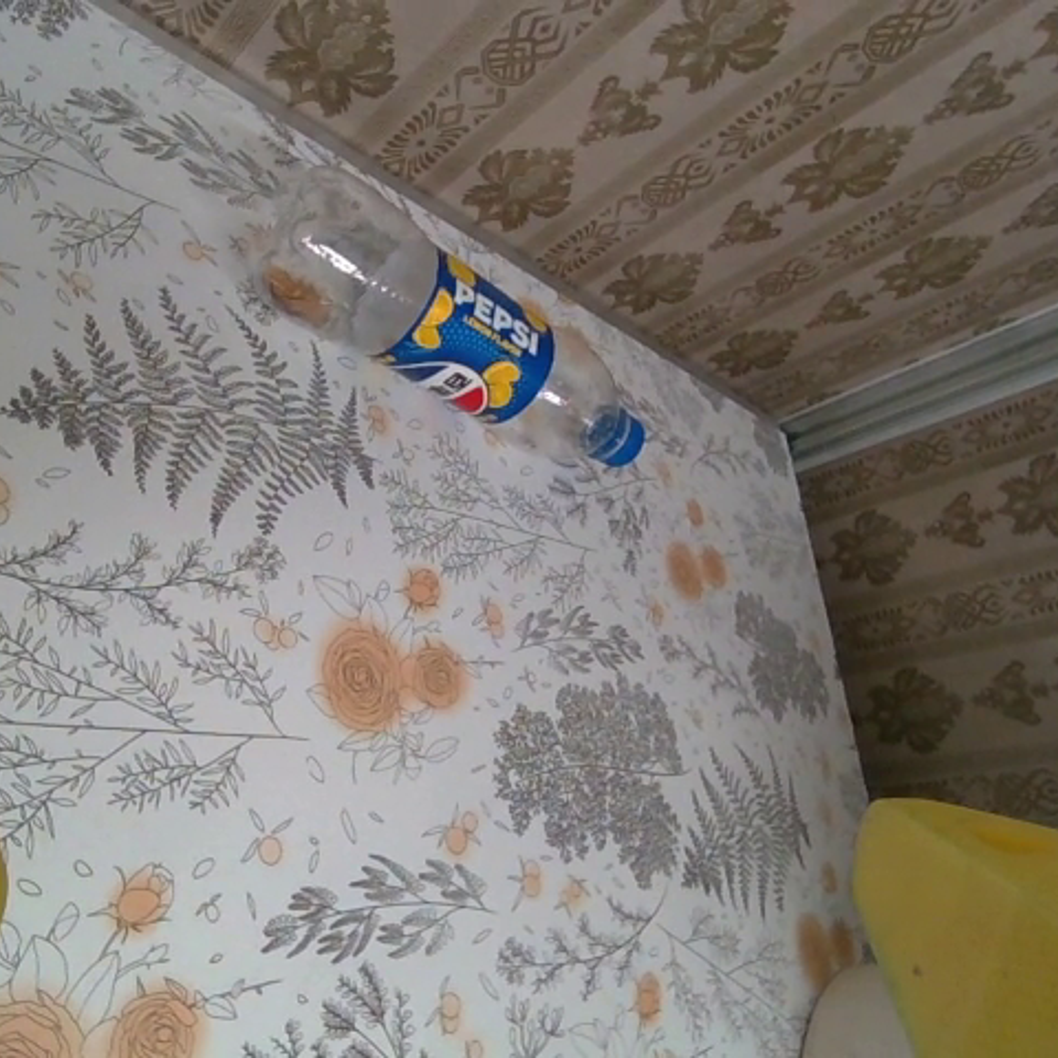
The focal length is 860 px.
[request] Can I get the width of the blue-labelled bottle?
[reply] 0.05 metres
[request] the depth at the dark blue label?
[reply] 0.38 metres
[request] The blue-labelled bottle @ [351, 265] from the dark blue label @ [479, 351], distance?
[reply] 0.07 metres
